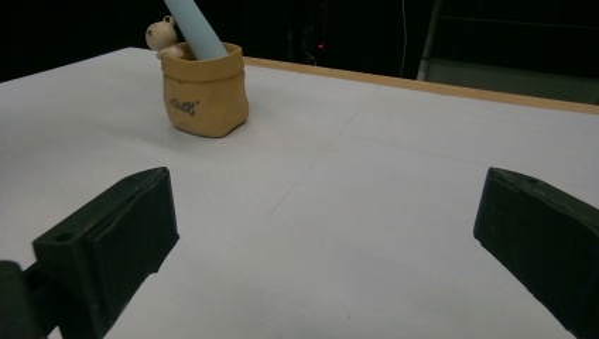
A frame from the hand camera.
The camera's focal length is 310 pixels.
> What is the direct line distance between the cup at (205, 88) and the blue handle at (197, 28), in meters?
About 0.054 meters apart.
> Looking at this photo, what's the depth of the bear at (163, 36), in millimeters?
267 millimeters or so.
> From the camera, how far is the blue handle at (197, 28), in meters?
The blue handle at (197, 28) sits about 0.275 meters away.
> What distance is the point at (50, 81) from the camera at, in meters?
I'd say 0.455 meters.
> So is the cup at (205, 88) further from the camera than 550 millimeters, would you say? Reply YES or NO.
NO
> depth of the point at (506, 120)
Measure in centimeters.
It's about 31.9 centimeters away.
